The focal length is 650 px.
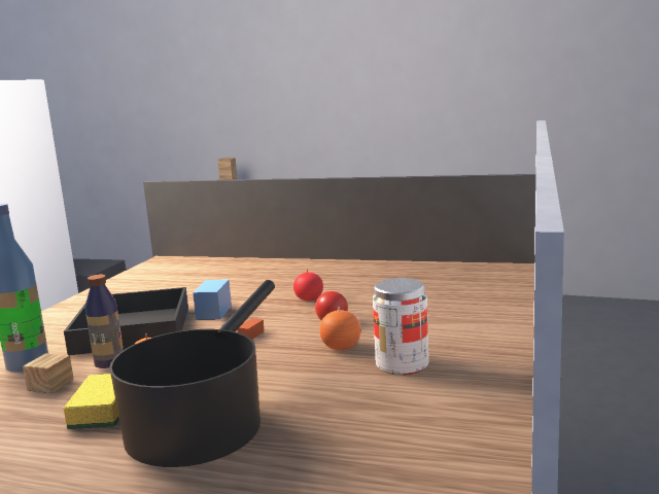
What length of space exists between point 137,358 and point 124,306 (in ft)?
1.695

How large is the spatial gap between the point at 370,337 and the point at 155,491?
544 millimetres

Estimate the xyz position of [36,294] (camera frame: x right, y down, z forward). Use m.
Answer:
(-0.534, 0.087, 1.190)

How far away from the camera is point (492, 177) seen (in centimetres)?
162.7

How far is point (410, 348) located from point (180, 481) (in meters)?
0.417

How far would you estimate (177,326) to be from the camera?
1.277 m

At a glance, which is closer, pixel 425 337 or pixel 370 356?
pixel 425 337

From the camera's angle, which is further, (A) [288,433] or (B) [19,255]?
(B) [19,255]

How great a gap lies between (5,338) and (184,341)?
390 millimetres

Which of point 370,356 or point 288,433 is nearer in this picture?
point 288,433

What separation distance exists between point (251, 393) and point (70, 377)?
412 millimetres

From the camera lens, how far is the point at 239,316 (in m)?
1.041

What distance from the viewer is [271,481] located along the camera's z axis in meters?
0.806

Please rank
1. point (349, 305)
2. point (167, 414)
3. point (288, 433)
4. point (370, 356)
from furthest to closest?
point (349, 305), point (370, 356), point (288, 433), point (167, 414)

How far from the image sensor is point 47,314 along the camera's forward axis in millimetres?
1495

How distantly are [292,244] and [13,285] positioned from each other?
32.44 inches

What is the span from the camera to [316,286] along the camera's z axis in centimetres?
144.5

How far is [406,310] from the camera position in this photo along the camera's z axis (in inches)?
40.95

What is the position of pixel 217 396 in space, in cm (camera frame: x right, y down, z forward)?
(-14.4, 19.3, 84.3)

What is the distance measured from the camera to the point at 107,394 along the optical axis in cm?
98.9

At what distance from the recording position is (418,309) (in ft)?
3.439

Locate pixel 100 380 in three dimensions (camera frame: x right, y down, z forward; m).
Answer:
(-0.365, 0.212, 1.041)

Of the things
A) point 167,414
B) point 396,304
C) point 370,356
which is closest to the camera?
point 167,414
